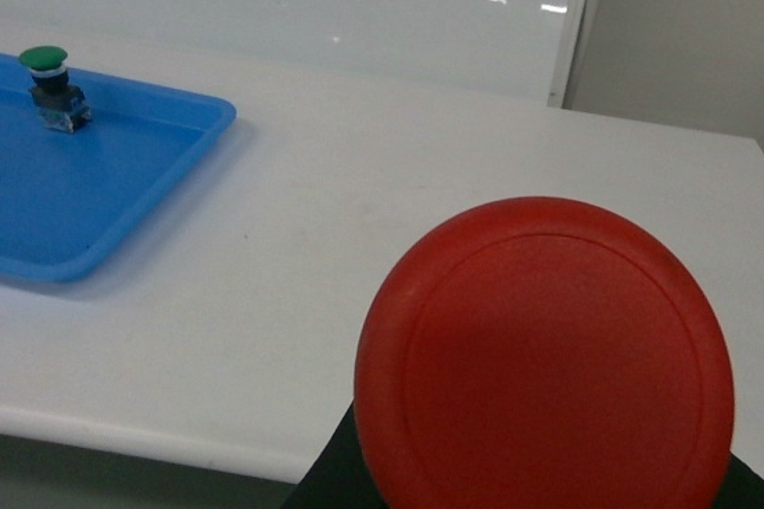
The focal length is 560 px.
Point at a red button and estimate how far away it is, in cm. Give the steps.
Pixel: (545, 369)
Endpoints: (355, 362), (730, 362)
Size in the image = 730 - 355 = 375 px
Real size: about 4.3 cm
Distance = focal length * real size / size in the image = 560 * 4.3 / 375 = 6.4 cm
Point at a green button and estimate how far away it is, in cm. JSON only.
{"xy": [50, 85], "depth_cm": 50.0}
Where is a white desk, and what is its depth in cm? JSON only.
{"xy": [408, 210], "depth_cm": 51.5}
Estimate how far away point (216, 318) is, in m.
0.397
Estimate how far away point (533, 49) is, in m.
0.690
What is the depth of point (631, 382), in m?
0.063
